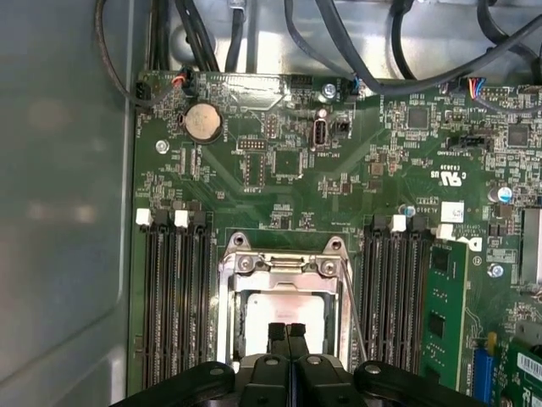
1. Camera-to-green board range? Tell me briefly.
About 19.3 cm.
2. the coin battery how wide
Tell me briefly.
About 2.1 cm across.
3. How far into the scene is the cpu, counting from the camera? Tell me briefly.
Estimated at 18.5 cm.
